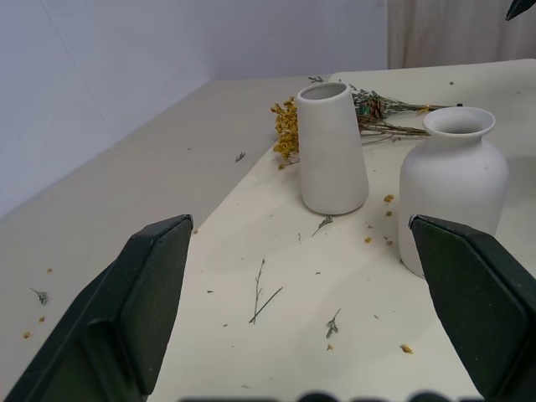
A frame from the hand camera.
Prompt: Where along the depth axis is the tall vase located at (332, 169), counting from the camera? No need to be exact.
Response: 35 centimeters

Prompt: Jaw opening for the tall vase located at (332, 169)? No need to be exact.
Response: 6 centimeters

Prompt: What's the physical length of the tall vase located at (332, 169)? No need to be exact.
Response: 14 centimeters

